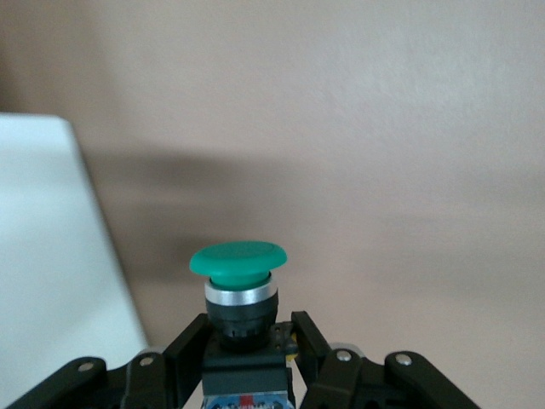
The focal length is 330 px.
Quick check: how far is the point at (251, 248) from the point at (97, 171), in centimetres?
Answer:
Approximately 23.6 cm.
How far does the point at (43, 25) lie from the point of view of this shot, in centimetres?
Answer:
Approximately 28.1 cm.
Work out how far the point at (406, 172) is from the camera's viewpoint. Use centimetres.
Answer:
Approximately 30.1 cm.
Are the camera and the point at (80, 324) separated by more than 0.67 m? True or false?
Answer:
False.
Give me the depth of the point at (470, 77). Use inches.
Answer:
Approximately 11.0 in.
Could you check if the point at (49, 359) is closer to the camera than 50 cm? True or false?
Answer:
True.
